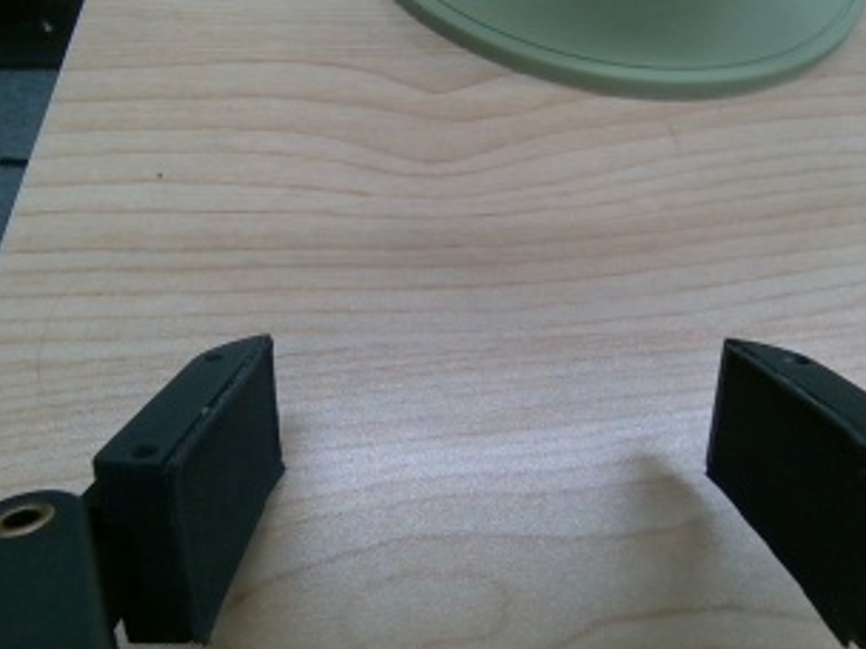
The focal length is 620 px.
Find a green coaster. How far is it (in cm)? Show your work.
Location: (645, 49)
Edges: (468, 48), (836, 48)
Apparent size = 836 − 468 = 368 px
Physical size ≈ 10.2 cm
Depth = focal length × physical size ÷ apparent size = 620 × 10.2 ÷ 368 = 17.2 cm
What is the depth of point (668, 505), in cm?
10.4
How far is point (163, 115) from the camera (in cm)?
14.4
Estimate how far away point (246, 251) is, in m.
0.125
